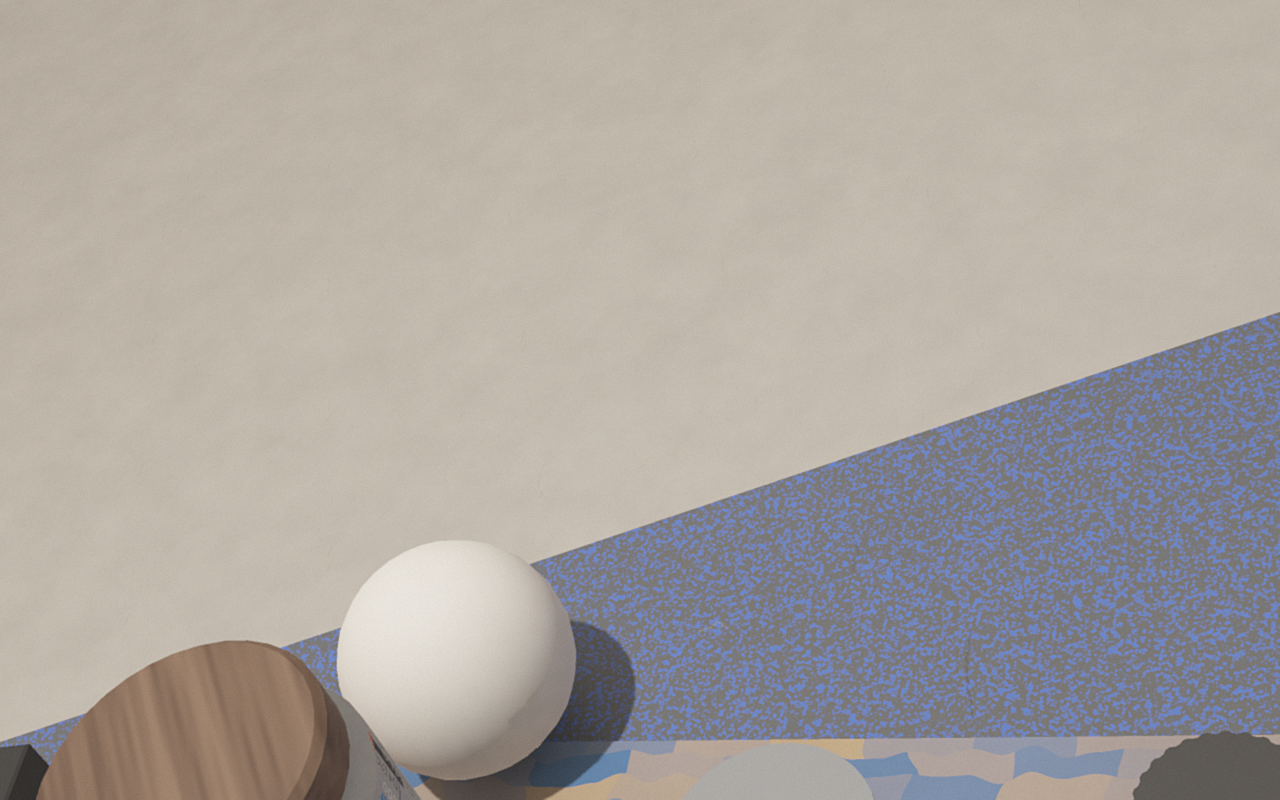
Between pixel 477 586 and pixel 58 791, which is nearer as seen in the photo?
pixel 58 791

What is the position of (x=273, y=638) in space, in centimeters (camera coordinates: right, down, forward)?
(-30.0, 19.5, 171.5)

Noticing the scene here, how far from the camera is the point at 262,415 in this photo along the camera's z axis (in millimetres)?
1930

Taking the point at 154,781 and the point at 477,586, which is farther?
the point at 477,586

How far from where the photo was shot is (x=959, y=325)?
5.562ft

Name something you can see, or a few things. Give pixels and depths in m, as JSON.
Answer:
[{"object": "ball", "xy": [457, 658], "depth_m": 0.555}]

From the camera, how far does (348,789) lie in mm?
437

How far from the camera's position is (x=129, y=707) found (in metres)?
0.453

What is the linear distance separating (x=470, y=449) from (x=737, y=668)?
121.2cm

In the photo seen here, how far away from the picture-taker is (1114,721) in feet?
1.775

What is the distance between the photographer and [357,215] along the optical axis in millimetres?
2108

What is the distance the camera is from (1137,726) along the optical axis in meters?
0.538

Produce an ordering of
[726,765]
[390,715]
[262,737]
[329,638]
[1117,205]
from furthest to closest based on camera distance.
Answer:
[1117,205], [329,638], [390,715], [726,765], [262,737]

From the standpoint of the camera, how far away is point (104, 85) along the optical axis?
2488 mm

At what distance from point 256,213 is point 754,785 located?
173.7cm

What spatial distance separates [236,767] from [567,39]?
1.833 metres

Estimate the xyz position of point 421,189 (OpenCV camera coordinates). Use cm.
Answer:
(-21.9, -21.1, 210.1)

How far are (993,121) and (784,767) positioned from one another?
4.648 ft
